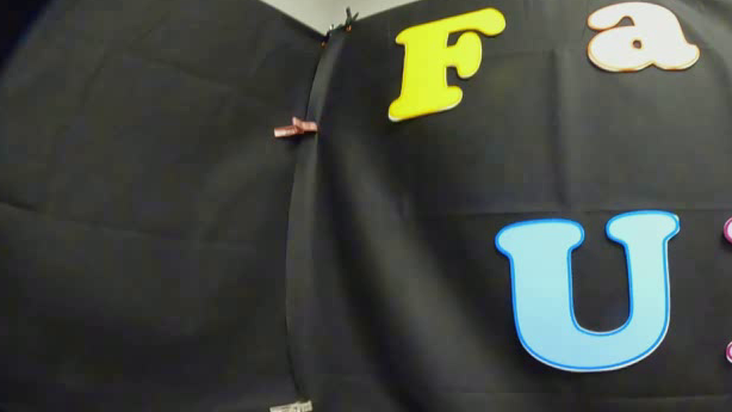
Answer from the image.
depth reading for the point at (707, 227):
0.435 m.
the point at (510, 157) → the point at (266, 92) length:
0.651 m.
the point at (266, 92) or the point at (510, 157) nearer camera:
The point at (510, 157).
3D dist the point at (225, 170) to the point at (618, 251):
0.820 m.
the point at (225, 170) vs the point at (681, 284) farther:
The point at (225, 170).
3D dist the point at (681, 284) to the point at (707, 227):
0.125 m.
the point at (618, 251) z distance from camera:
0.524 m.
